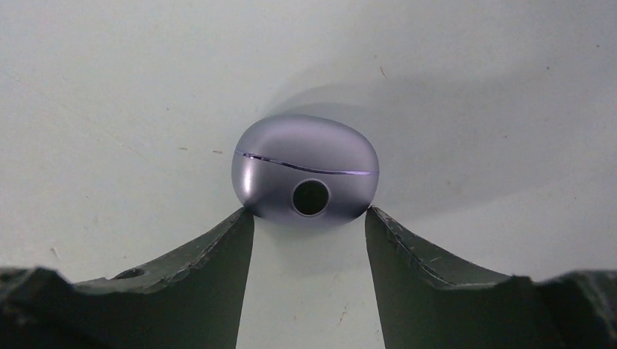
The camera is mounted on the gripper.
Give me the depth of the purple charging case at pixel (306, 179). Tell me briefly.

0.129 m.

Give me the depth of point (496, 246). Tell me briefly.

0.192 m.

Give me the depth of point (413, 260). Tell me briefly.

0.085 m.

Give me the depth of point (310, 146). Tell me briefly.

0.129 m.

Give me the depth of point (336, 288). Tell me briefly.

0.174 m.

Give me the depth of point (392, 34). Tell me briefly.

0.150 m.

